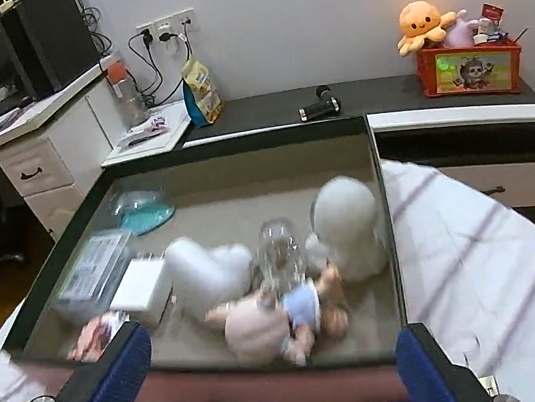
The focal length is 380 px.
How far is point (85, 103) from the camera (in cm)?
117.4
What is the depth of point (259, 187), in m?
0.378
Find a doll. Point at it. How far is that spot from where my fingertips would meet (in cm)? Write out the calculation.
Where the fingertips would meet: at (274, 335), depth: about 12.9 cm
Doll: at (263, 328), depth: about 21.3 cm
Forward = object depth - fingertip depth = 21.3 - 12.9 = 8.4 cm
Right of the fingertips: about -0.6 cm
Down from the fingertips: about 2.0 cm
Distance = sqrt(forward^2 + right^2 + down^2) = sqrt(8.4^2 + (-0.6)^2 + 2.0^2) = 8.7 cm
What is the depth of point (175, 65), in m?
1.338
